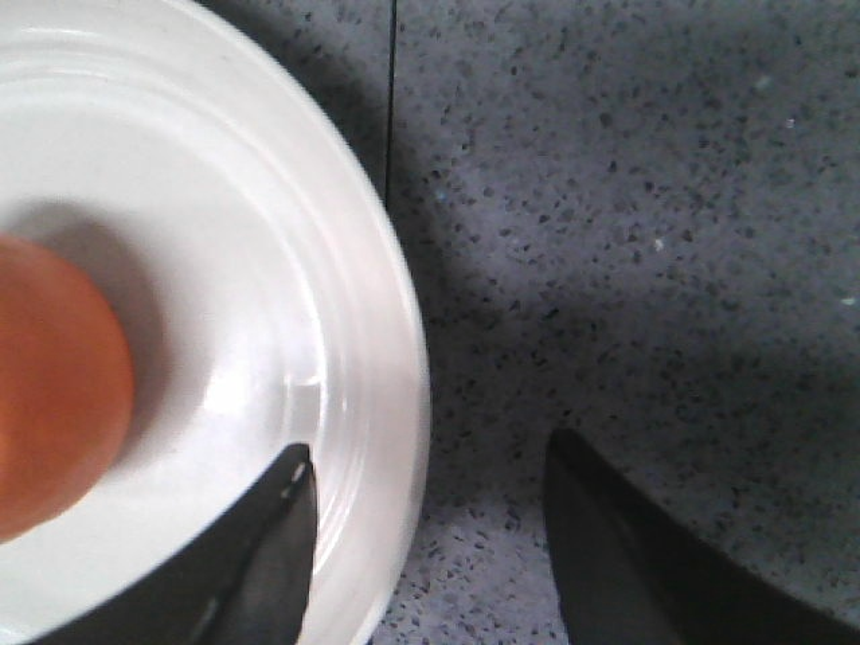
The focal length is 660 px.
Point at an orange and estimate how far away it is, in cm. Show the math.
Location: (67, 386)
Edge pixels: (66, 261), (66, 508)
Size in the image = 508 - 261 = 247 px
True size: about 5.6 cm
Distance from the camera = focal length * true size / size in the image = 660 * 5.6 / 247 = 15.0 cm
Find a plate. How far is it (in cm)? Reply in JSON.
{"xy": [168, 160], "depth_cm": 17.3}
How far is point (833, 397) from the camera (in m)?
0.161
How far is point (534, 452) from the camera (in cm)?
16.9
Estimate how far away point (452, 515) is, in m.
0.173
